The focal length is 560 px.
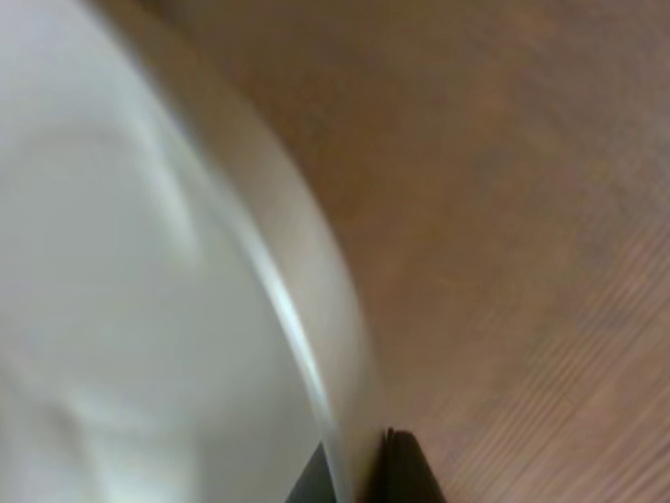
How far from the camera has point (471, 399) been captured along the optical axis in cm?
17.9

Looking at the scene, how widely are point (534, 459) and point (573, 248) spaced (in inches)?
2.82

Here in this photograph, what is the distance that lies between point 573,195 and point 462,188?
0.101 ft

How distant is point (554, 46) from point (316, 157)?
7.6 cm

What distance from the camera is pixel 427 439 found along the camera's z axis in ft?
0.618

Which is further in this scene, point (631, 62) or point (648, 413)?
point (648, 413)

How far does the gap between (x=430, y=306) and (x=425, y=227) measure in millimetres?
26

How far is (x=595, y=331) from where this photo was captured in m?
0.159

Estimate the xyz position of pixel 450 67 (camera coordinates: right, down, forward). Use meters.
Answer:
(0.033, -0.052, 0.156)

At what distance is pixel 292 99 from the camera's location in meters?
0.176

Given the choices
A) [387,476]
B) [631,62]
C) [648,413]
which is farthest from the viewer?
[648,413]

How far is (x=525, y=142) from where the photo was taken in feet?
0.505

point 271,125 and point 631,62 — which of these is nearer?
point 631,62

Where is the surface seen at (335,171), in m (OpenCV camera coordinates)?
(0.000, -0.025, 0.177)

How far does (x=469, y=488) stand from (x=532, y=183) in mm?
106

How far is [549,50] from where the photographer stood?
14.6 centimetres

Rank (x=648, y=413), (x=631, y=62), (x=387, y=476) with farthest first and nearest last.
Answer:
(x=648, y=413) > (x=631, y=62) > (x=387, y=476)

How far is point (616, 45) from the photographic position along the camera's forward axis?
140 mm

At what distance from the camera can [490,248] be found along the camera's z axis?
0.539 feet

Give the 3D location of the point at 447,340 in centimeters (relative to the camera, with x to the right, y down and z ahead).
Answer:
(3.6, 2.9, 17.7)

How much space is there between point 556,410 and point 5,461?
16.1cm

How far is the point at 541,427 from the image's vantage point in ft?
0.566
